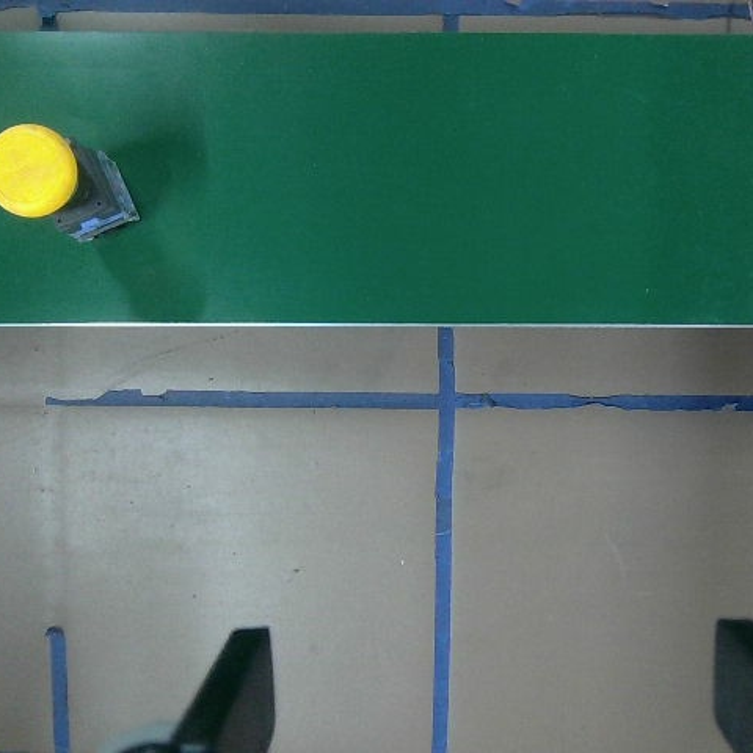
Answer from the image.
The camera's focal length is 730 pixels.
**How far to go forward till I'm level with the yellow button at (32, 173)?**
16.5cm.

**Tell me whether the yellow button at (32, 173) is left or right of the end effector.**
Pretty sure it's left.

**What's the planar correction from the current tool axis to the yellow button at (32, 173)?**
Shift 18.4cm to the left and 12.7cm up.

